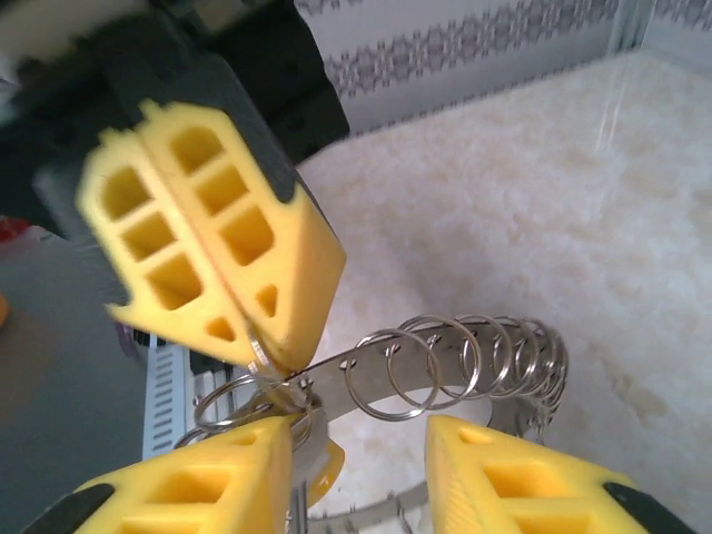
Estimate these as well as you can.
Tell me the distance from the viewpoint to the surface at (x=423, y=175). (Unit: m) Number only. 0.595
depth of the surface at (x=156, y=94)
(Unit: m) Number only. 0.099
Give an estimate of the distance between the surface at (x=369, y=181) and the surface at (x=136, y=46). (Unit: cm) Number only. 51.0
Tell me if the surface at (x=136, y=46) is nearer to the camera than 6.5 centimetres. no
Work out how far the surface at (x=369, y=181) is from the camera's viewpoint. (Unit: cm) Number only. 60.4
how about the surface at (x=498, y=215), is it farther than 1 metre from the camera no
